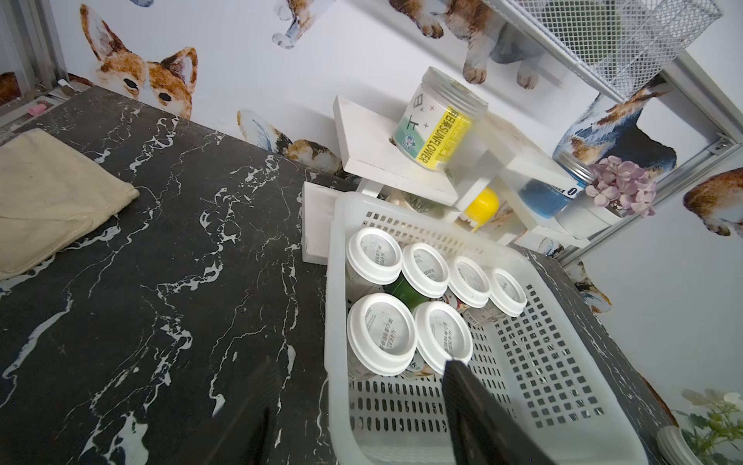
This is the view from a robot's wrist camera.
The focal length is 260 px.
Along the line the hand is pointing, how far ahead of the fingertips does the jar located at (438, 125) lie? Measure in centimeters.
25.1 cm
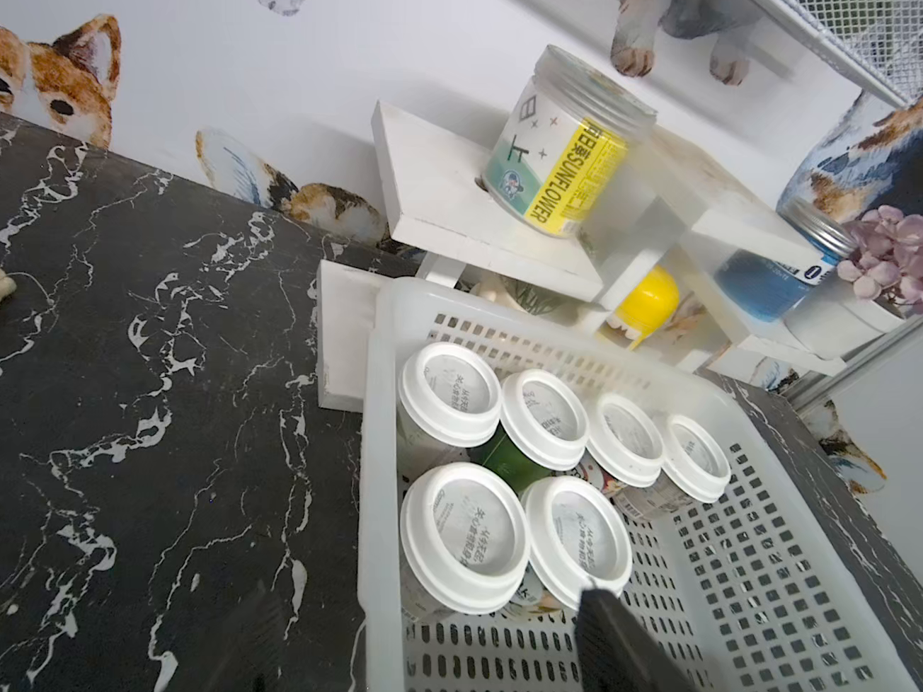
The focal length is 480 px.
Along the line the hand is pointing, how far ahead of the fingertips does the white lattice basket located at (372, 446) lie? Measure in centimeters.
11.7 cm
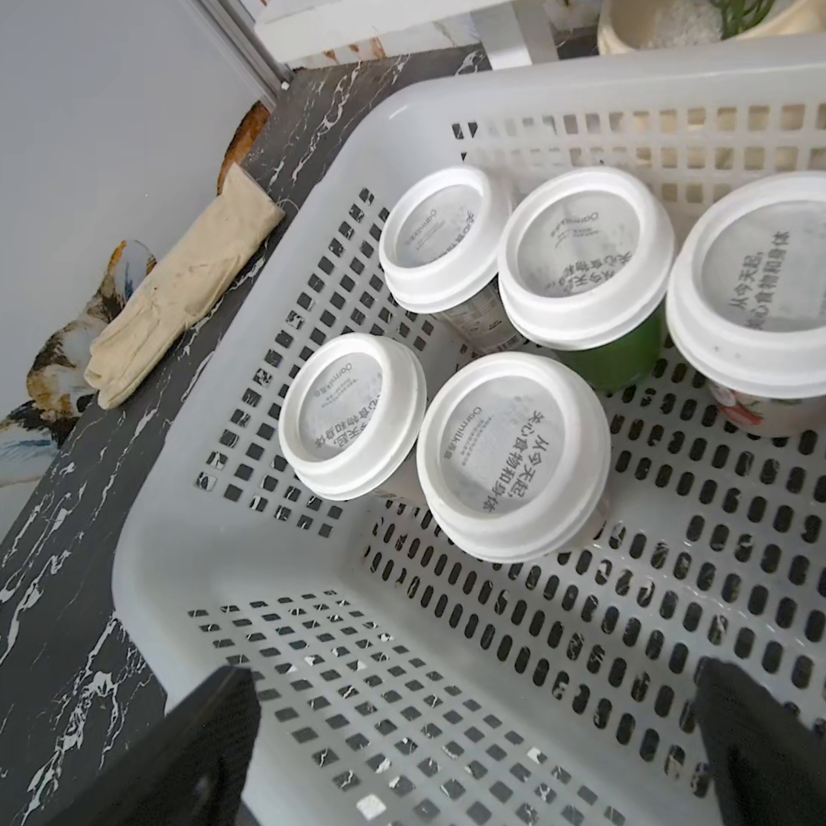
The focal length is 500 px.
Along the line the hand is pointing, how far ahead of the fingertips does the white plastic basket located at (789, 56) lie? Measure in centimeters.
13.2 cm
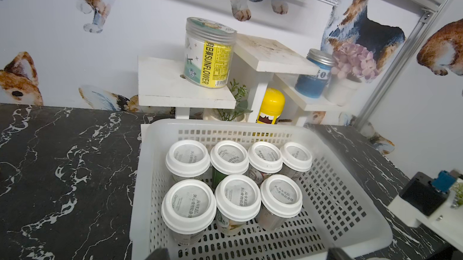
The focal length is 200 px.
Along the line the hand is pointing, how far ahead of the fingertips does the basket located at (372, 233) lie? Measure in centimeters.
15.3 cm
